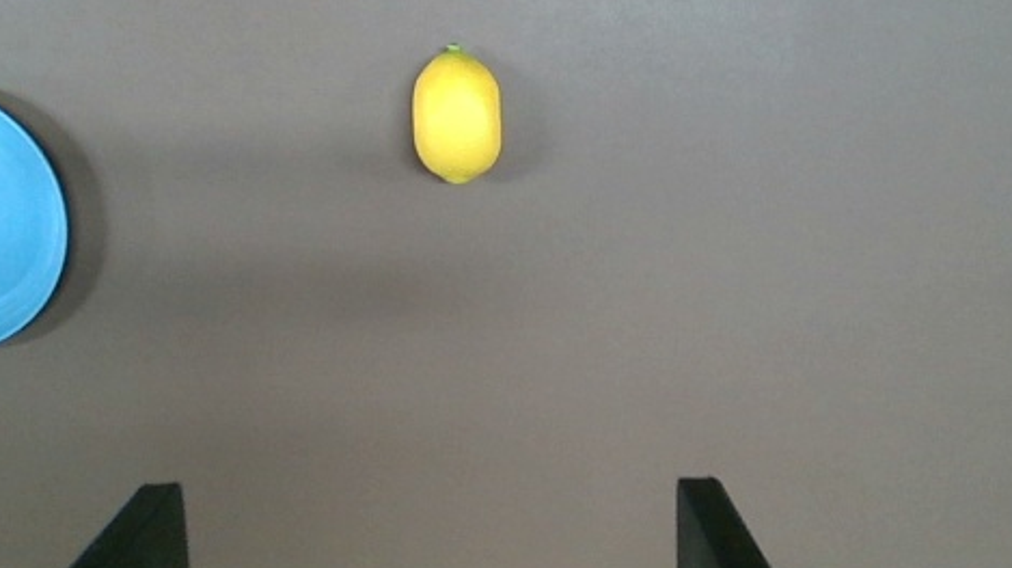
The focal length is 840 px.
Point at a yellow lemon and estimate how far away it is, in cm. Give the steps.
Pixel: (456, 102)
Edge pixels: (457, 46), (457, 182)
Span in pixels = 182 - 46 = 136 px
Real span ~ 9.1 cm
Depth = focal length * real span / span in pixels = 840 * 9.1 / 136 = 56.2 cm
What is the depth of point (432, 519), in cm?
65.4
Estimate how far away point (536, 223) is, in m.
0.61
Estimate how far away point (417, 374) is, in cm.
63.3
